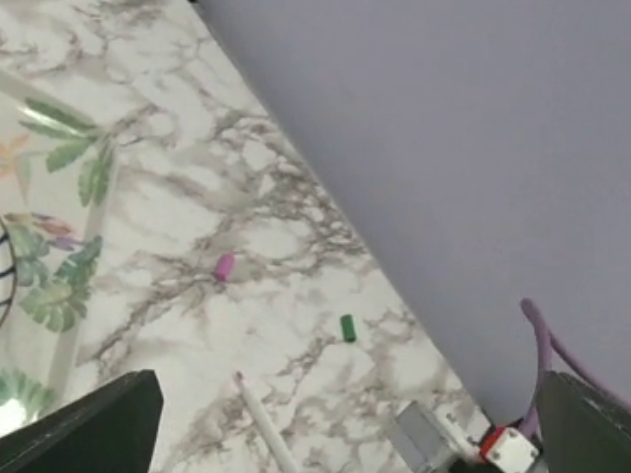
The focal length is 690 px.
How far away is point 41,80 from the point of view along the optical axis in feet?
2.236

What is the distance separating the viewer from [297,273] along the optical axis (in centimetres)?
76.0

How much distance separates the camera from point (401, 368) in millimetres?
786

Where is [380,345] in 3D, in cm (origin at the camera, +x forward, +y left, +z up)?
(78.5, -7.5, -12.6)

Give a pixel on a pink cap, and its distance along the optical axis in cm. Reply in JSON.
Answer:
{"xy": [224, 268], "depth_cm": 69.3}

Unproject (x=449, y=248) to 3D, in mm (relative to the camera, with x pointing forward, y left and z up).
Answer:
(874, -171, -16)

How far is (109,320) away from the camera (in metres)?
0.576

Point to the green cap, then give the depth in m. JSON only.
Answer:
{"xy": [347, 327], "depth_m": 0.760}

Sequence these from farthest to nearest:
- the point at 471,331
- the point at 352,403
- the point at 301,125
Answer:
the point at 301,125, the point at 471,331, the point at 352,403

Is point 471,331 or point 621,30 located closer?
point 621,30

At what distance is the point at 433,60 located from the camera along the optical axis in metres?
0.827

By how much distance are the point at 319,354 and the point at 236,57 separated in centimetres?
46.6

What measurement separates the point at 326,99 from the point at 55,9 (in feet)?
1.087

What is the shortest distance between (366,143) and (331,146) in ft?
0.175

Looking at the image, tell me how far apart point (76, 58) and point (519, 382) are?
2.087 ft

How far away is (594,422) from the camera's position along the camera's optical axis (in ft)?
0.349

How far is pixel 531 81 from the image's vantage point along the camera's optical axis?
771mm

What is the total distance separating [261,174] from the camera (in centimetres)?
81.8

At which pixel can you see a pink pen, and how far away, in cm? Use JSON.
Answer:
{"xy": [268, 429], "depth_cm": 61.0}

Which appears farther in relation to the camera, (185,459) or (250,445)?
(250,445)
